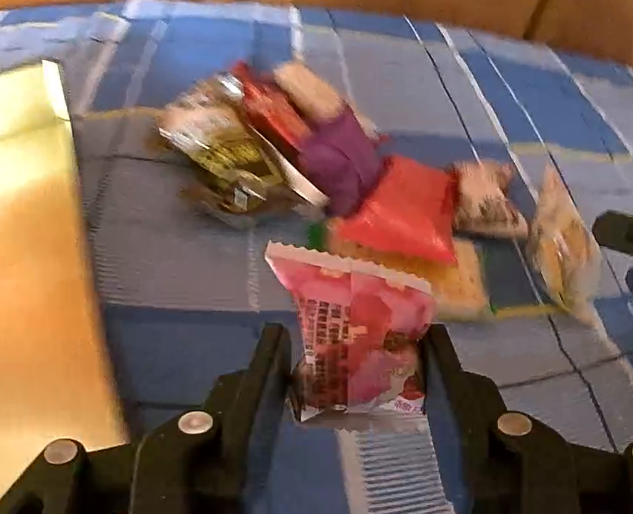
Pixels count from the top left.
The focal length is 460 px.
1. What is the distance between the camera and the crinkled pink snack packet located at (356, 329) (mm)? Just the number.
107
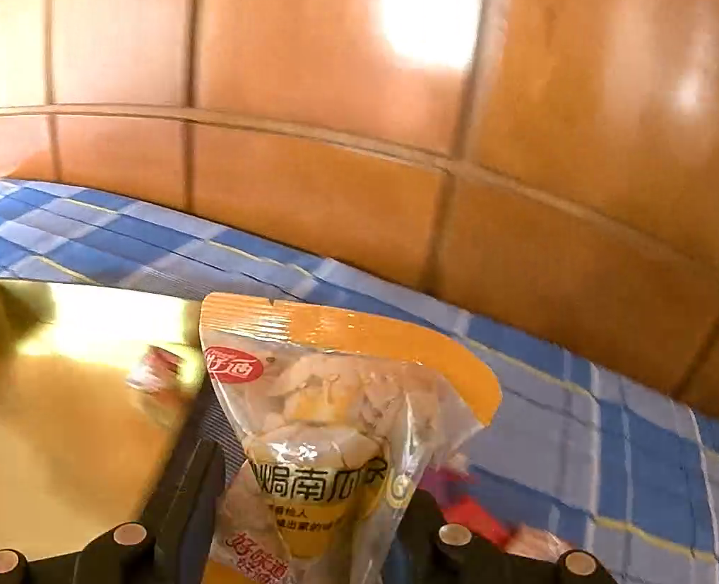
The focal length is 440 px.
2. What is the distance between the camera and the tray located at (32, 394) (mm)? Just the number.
282
